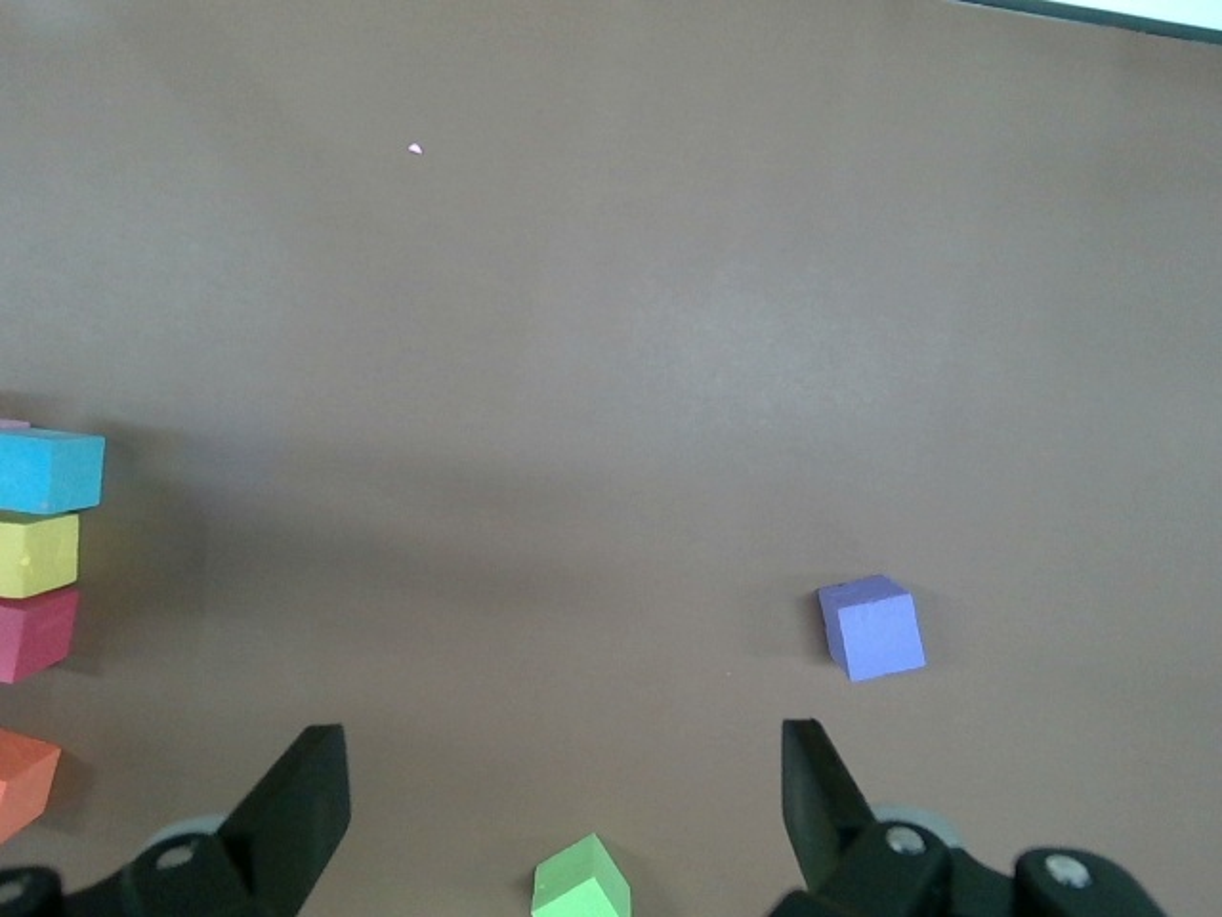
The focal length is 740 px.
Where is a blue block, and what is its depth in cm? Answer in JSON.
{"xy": [48, 467], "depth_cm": 55.5}
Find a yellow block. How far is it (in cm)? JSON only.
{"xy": [35, 543], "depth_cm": 57.1}
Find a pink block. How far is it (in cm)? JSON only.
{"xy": [35, 625], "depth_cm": 57.9}
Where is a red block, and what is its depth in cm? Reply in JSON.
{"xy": [31, 753], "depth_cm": 62.1}
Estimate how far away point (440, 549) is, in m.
0.621
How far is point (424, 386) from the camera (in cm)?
60.9
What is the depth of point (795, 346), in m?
0.601
